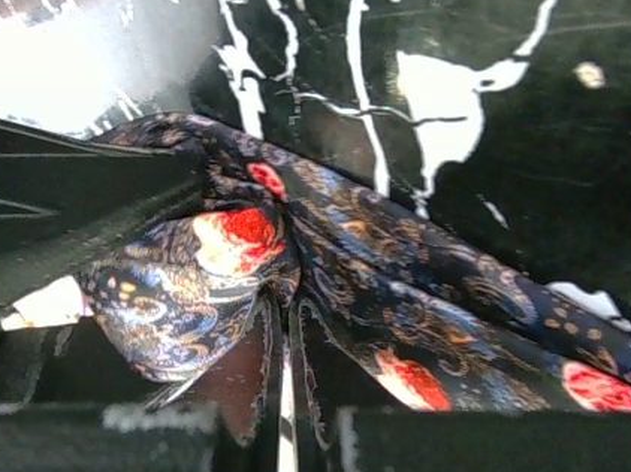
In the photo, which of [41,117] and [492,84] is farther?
[41,117]

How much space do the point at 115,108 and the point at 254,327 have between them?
102mm

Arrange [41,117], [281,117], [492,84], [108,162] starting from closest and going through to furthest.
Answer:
1. [492,84]
2. [281,117]
3. [108,162]
4. [41,117]

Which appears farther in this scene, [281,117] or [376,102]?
[281,117]

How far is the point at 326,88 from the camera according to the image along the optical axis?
100 mm

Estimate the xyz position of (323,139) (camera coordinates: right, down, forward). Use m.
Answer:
(0.001, -0.018, 0.111)

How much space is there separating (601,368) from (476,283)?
2.3 centimetres

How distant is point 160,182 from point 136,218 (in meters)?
0.010

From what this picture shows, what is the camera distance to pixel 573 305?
9.1 cm

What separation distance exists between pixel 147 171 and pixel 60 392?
82mm

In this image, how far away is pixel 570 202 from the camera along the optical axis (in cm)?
7.8

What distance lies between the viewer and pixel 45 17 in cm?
17.6

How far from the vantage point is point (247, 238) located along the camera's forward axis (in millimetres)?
126

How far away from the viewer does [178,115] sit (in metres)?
0.145

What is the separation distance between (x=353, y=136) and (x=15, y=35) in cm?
17.0

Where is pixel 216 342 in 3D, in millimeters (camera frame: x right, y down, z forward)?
(-25, 27, 149)

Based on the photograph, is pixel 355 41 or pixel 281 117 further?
pixel 281 117

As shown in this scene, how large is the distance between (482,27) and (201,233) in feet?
0.255

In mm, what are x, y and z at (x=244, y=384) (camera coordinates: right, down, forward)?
(-11, 22, 88)

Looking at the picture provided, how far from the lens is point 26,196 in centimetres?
12.7

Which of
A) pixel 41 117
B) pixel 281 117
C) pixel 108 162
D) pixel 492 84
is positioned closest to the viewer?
pixel 492 84

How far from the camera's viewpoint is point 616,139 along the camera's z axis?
2.66 inches

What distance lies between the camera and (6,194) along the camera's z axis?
126 mm
